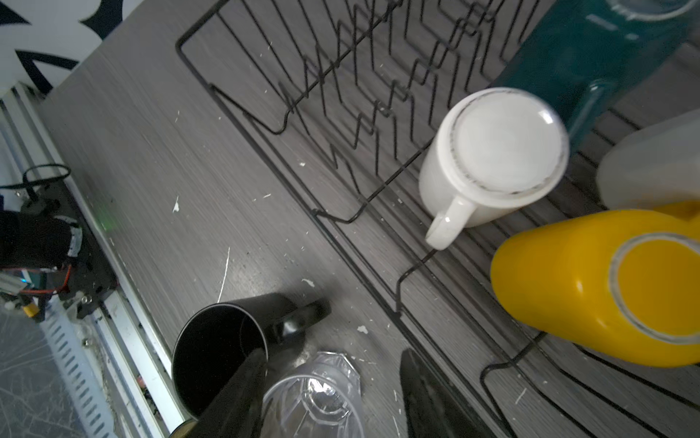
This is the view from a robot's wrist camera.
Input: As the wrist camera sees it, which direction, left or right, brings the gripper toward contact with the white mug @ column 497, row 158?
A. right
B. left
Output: A
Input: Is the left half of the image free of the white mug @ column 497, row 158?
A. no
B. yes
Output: B
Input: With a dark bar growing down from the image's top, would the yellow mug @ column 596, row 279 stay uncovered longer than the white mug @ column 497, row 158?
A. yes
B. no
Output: A
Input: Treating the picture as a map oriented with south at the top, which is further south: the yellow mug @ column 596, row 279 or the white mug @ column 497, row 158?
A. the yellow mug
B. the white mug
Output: B
